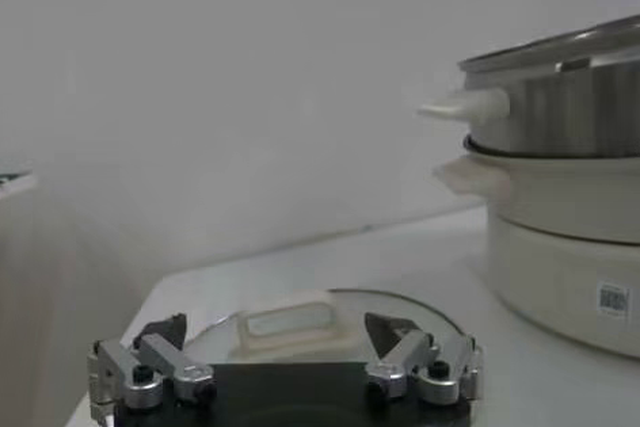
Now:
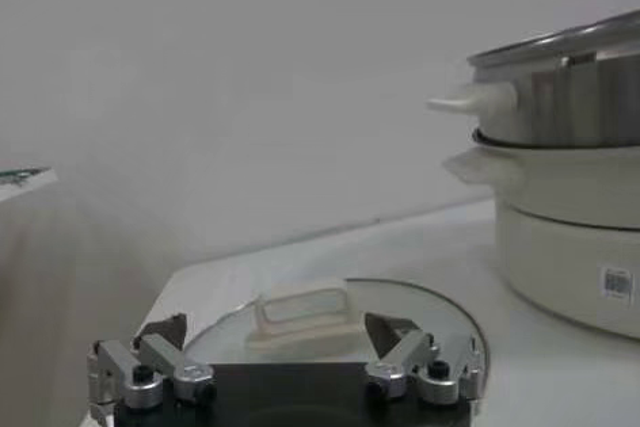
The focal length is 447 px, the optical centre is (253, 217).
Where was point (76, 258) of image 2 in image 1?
[59, 264]
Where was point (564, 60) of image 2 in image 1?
[558, 66]
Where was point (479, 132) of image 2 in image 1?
[470, 139]
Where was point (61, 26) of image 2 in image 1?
[44, 26]
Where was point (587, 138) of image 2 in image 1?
[582, 148]
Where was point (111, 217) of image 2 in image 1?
[95, 223]
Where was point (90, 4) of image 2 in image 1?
[73, 4]
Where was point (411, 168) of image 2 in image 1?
[402, 175]
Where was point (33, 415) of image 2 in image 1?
[14, 426]
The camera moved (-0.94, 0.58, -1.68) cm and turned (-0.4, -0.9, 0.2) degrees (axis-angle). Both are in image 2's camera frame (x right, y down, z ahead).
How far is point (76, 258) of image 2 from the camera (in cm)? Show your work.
In image 1: (59, 264)
Lens distortion: small
With the camera's turn undone = (59, 264) rotated by (0.4, 0.9, -0.2) degrees = (68, 261)
Shift in x = 68 - 76 = -8 px, too small to triangulate
Depth by eye ≈ 79.0 cm
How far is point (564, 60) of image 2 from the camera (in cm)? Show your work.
In image 1: (558, 66)
Lens distortion: small
With the camera's turn undone = (558, 66) rotated by (0.4, 0.9, -0.2) degrees = (569, 60)
Shift in x = 569 - 564 = 5 px, too small to triangulate
Depth by eye ≈ 29.4 cm
